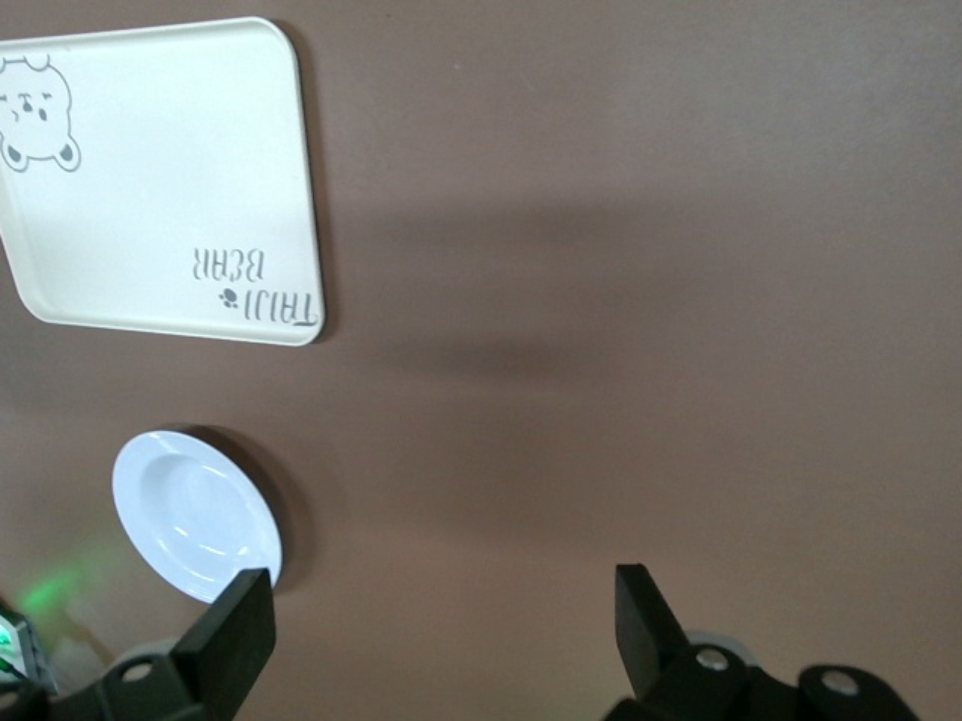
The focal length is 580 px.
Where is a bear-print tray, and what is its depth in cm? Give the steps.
Position in the image: (158, 202)
Edges: (138, 30), (168, 332)
Size in pixels = √((168 − 138)² + (332 − 30)²) = 303 px
Real size ≈ 26.9 cm
Depth = focal length × real size ÷ size in pixels = 580 × 26.9 ÷ 303 = 51.5 cm
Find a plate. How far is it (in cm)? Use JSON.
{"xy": [196, 517], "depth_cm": 65.1}
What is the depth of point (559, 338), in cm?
45.8
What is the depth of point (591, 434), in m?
0.476
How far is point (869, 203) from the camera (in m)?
0.362
